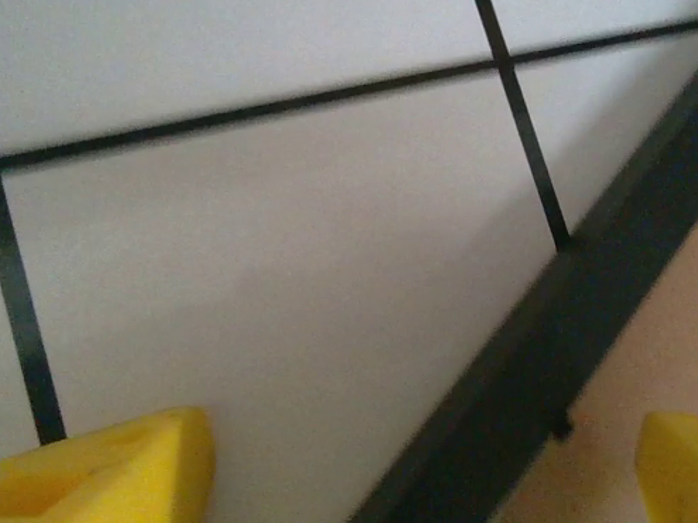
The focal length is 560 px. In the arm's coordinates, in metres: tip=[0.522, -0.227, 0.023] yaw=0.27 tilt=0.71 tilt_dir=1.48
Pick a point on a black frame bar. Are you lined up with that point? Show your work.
Black frame bar: pixel (427, 510)
Spot straight below the gripper: (415, 433)
Error right in the image ~ 0.001 m
Error up in the image ~ -0.013 m
Image right, in the arm's axes = (cos(yaw), sin(yaw)) = (cos(0.27), sin(0.27)) = (0.964, 0.267)
Image up, in the arm's axes = (-sin(yaw), cos(yaw)) = (-0.267, 0.964)
Move = error right * image right + error up * image up = 0.001 * (0.964, 0.267) + (-0.013) * (-0.267, 0.964) = (0.004, -0.012) m
Target = tip + move = (0.522, -0.227) + (0.004, -0.012) = (0.526, -0.239) m
Distance to move = sqrt(0.004**2 + (-0.012)**2) = 0.013 m
Lined up (within 0.02 m)? 0.013 < 0.02, so yes
